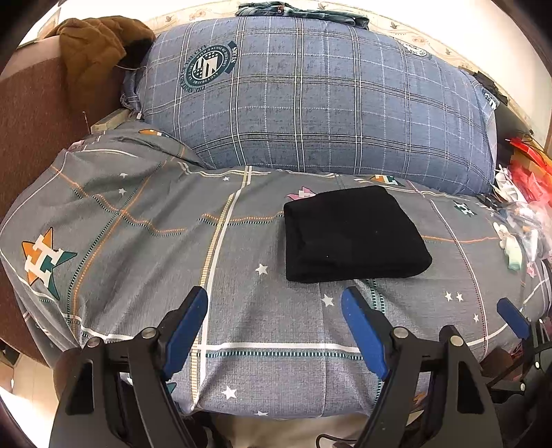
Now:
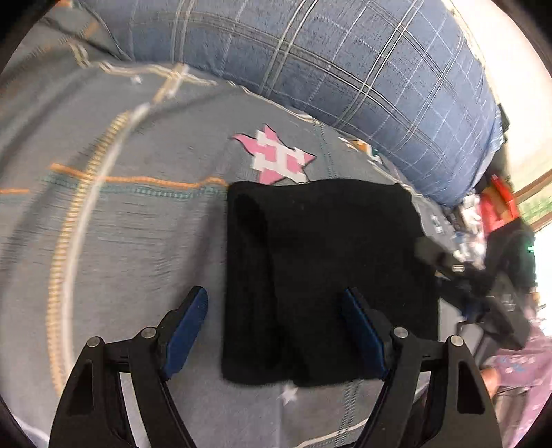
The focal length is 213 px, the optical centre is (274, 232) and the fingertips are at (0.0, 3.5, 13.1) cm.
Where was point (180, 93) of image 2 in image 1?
[253, 182]
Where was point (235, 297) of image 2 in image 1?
[288, 245]
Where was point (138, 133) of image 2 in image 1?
[240, 202]
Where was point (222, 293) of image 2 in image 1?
[285, 247]
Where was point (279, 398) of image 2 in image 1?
[321, 300]
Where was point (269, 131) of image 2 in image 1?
[305, 189]
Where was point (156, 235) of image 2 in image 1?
[256, 236]
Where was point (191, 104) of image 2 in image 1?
[261, 186]
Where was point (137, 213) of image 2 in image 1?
[246, 230]
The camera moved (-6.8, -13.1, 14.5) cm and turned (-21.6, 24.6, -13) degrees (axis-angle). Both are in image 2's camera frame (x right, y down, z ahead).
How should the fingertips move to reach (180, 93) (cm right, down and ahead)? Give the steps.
Match in image 1: (253, 182)
Lens distortion: too large to triangulate
Depth ~ 18.6 cm
Right of the camera ~ -10.6 cm
Down from the camera ~ -15.7 cm
Offset = (right, down, depth) - fingertips = (-10.6, -15.7, 18.6) - (0.0, 3.5, 13.1) = (-10.6, -19.2, 5.5) cm
Would the fingertips close on that exact spot? no
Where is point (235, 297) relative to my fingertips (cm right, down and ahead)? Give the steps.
Match in image 1: (288, 245)
Lens distortion: small
Without the rotation = (288, 245) rotated by (21.6, -24.6, 13) degrees = (197, 151)
Parallax in y = 151 - 297 = -146 px
Pixels from centre = 151 - 232 = -81 px
Depth = (focal length * move down - pixels from centre * move ahead) / parallax = (213 * (-13.1) - (-81) * 14.5) / (-146) = (-2790.3 - (-1174.5)) / (-146) = -1615.8 / (-146) = 11.1 cm
Right of the camera ~ -2.1 cm
Down from the camera ~ 3.6 cm
Offset = (right, down, depth) - fingertips = (-2.1, 3.6, 11.1) - (0.0, 3.5, 13.1) = (-2.1, 0.1, -2.0) cm
Would the fingertips close on that exact spot? maybe
